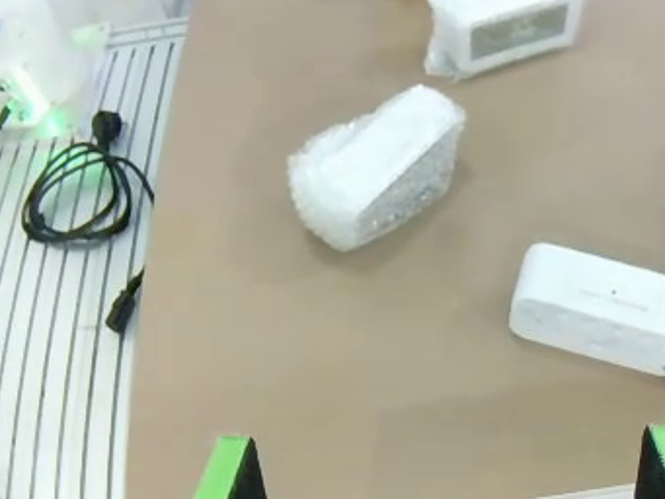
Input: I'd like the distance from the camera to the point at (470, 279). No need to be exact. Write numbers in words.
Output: Fifty-seven centimetres.
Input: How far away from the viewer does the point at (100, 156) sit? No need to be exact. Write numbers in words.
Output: Eighty-seven centimetres.
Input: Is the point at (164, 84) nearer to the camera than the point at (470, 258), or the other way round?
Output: The point at (470, 258).
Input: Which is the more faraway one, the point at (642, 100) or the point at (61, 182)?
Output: The point at (61, 182).
